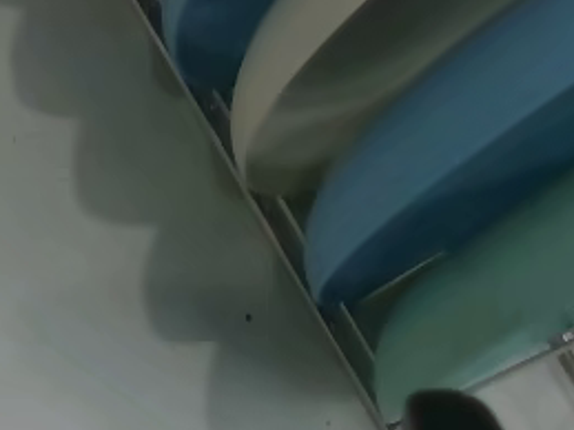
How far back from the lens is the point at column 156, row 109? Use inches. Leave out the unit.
15.1

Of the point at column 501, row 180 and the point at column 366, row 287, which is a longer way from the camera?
point at column 366, row 287

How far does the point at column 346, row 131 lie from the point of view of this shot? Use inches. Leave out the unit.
12.6

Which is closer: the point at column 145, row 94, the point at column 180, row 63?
point at column 180, row 63

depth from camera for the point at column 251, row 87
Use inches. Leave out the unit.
11.8

